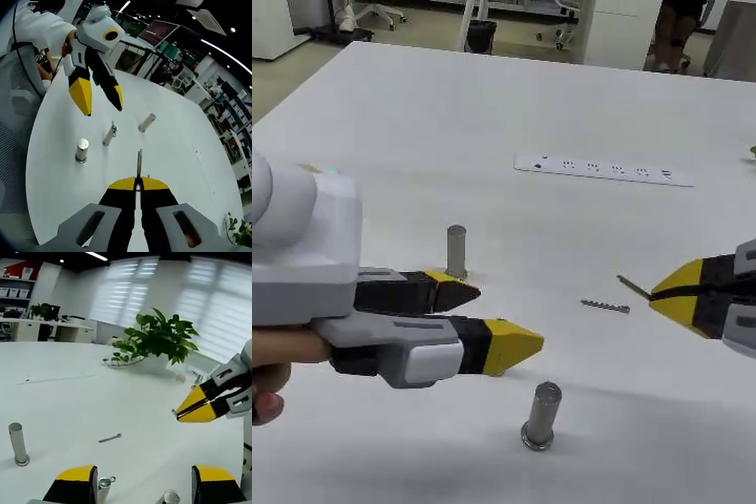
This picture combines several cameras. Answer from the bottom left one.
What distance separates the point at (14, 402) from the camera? 0.311 meters
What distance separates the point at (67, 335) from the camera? 3.251 meters
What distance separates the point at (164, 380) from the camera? 0.848 meters
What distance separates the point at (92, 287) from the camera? 4.056 meters
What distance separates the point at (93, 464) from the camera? 0.227 meters
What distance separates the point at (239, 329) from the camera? 1.857 meters
